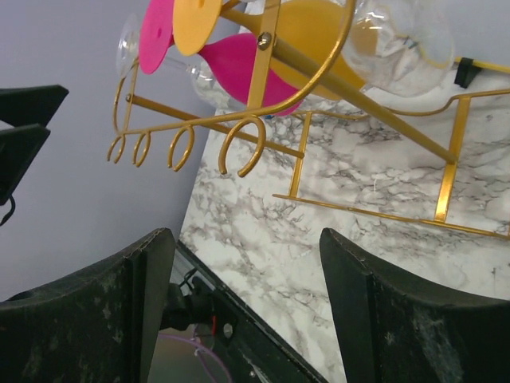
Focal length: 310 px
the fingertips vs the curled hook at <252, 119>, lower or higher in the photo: lower
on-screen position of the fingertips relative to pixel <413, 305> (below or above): above
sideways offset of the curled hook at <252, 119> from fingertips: 0.3 centimetres right
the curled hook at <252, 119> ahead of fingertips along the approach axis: 4.9 centimetres
